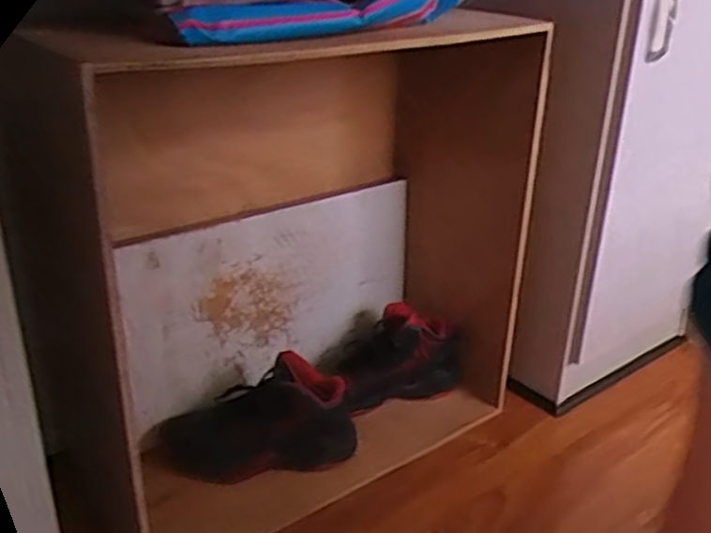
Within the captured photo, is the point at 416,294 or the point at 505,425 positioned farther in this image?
the point at 416,294

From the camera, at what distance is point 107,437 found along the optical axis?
0.82 metres

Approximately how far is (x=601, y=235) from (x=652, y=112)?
0.18 m

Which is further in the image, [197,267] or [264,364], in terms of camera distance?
[264,364]

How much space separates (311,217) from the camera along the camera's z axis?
3.566ft

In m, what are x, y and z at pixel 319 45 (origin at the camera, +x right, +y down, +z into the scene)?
(-0.037, -0.224, 0.744)

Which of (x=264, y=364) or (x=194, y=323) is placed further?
(x=264, y=364)

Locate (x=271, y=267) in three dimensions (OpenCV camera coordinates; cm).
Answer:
(-12.4, 0.2, 108.8)

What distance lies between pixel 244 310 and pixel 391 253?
0.29 metres

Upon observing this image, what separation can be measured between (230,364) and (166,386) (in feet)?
0.33

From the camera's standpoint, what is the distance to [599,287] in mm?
1112

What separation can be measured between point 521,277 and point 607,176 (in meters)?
0.19

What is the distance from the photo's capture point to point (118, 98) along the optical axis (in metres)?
0.80

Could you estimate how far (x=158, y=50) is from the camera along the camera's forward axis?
654mm

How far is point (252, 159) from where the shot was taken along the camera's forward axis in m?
1.03

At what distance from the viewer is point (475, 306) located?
45.90 inches

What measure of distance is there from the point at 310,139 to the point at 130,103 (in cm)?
31.4

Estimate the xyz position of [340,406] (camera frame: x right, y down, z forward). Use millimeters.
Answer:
(-20, 196, 1027)

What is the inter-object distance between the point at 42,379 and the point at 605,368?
89.1 cm

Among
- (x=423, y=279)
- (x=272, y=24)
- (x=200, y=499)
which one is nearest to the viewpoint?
(x=272, y=24)

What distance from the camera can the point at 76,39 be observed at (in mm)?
716

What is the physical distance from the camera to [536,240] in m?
1.13

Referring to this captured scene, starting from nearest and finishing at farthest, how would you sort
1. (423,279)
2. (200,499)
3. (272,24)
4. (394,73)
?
(272,24) < (200,499) < (394,73) < (423,279)
